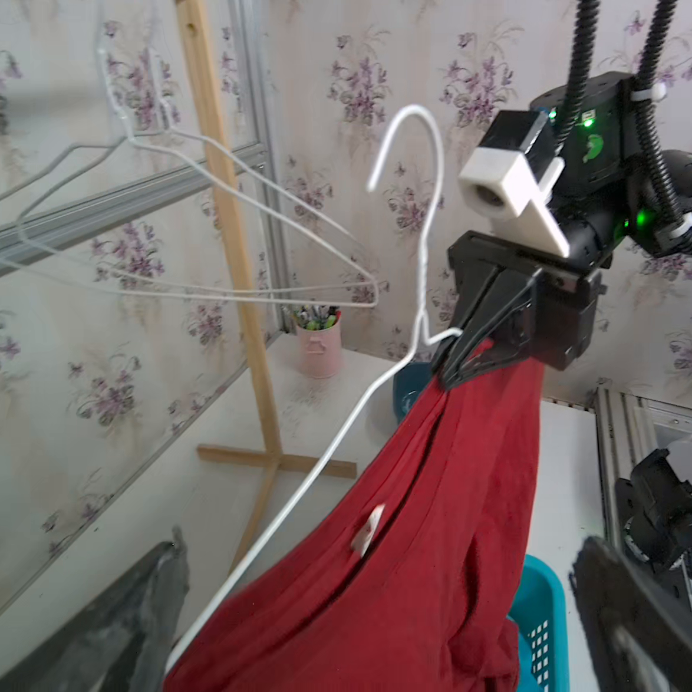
[INFO] Image up/down needed from the gripper's centerline for the teal basket at x=539, y=599: down
[INFO] the teal basket at x=539, y=599 left-right offset from the fingertips: 17.1cm to the right
[INFO] remaining stroke from the fingertips to the teal basket at x=539, y=599: 19.9cm
